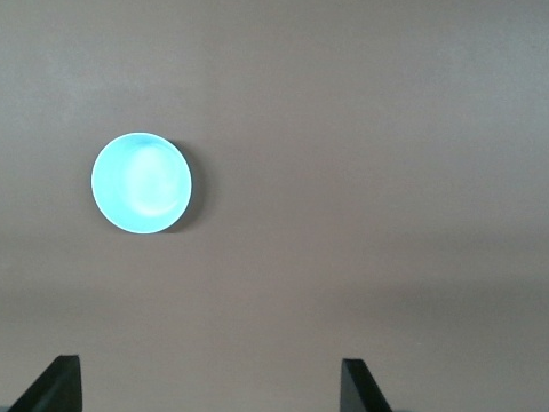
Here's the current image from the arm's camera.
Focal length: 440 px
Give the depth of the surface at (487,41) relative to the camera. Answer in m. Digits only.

0.530

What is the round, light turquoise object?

It appears to be a bowl.

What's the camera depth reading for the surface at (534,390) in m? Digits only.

0.579

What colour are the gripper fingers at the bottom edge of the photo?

The gripper fingers are black.

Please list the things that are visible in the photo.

A bowl, two gripper fingers and a plain surface.

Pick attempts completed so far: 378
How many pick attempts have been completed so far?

378 pick attempts.

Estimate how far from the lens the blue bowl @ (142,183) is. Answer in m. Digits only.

0.550

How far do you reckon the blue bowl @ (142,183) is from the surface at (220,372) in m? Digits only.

0.269

